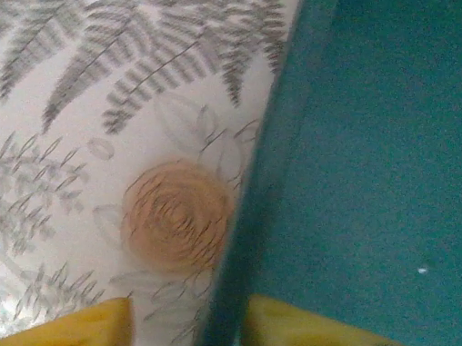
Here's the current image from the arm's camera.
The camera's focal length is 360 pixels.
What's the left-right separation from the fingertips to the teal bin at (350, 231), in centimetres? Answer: 5.7cm to the right.
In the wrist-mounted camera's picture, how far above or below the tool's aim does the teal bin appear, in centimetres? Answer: 0.4cm up.
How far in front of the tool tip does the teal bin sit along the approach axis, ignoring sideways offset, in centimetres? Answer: 3.3cm.
